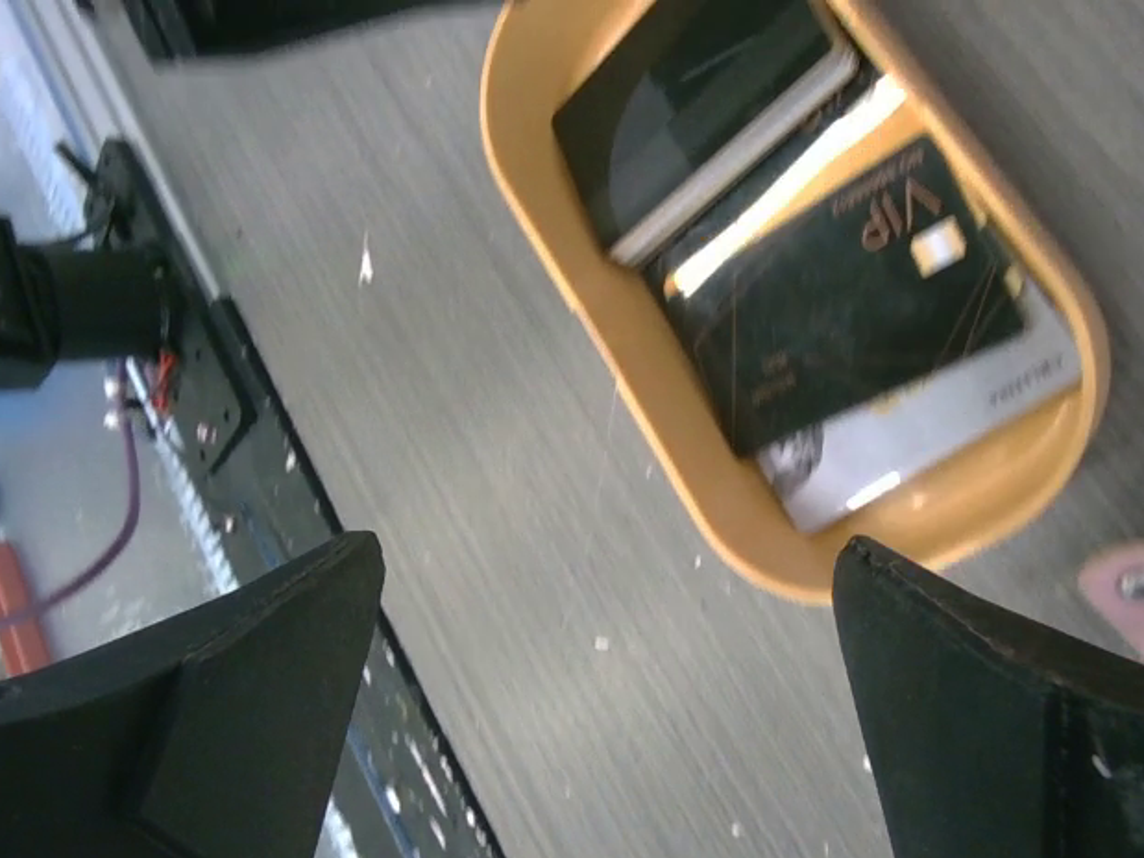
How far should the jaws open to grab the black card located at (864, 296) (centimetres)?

5.1 cm

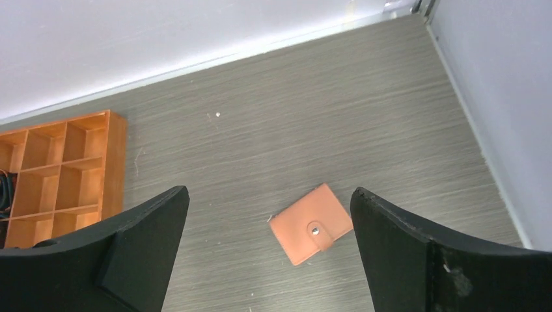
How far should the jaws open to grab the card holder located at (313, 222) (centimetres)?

10.3 cm

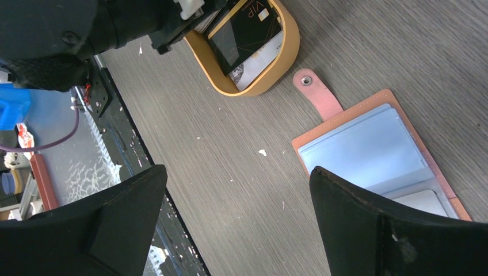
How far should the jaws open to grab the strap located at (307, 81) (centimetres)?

2.0 cm

